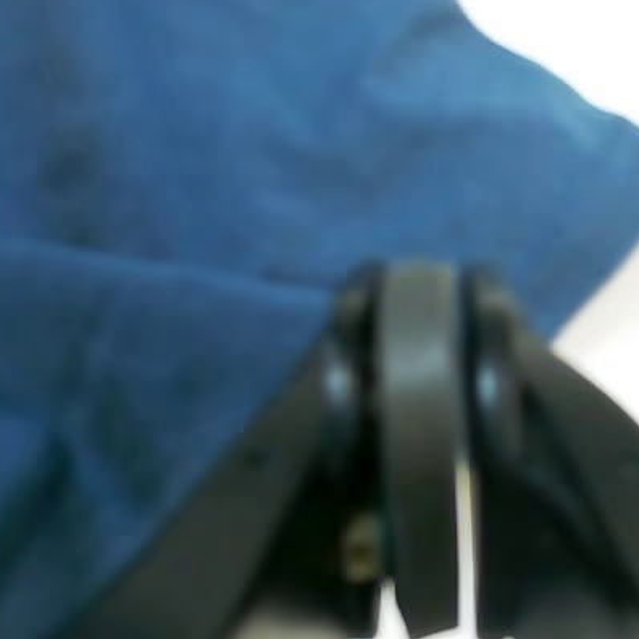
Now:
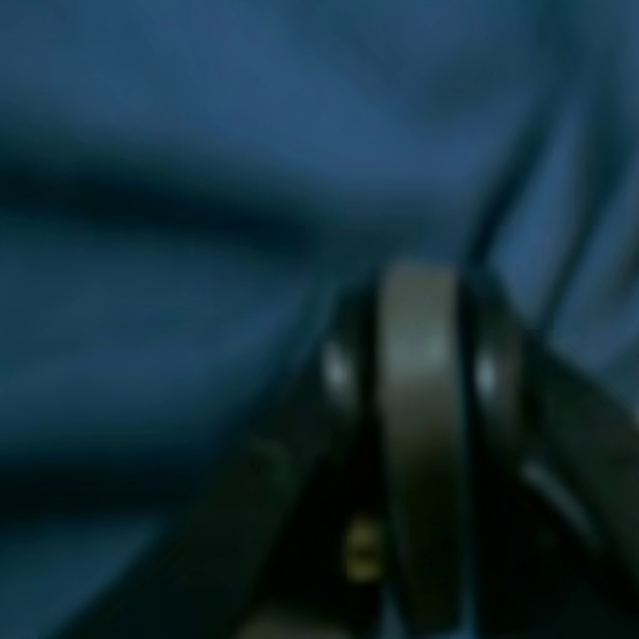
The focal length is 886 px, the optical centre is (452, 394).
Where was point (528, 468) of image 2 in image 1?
on the gripper
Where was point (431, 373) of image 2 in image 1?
moved
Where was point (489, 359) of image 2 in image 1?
on the gripper
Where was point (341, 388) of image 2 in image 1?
on the gripper
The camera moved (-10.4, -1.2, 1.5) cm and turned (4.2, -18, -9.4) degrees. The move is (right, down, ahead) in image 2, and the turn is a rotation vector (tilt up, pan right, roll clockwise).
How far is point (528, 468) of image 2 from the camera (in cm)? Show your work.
In image 1: it moves with the camera, so can't triangulate
Depth by eye: about 8.6 cm
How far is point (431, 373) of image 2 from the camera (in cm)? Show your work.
In image 1: it moved, so can't triangulate
Depth by eye: about 9.2 cm
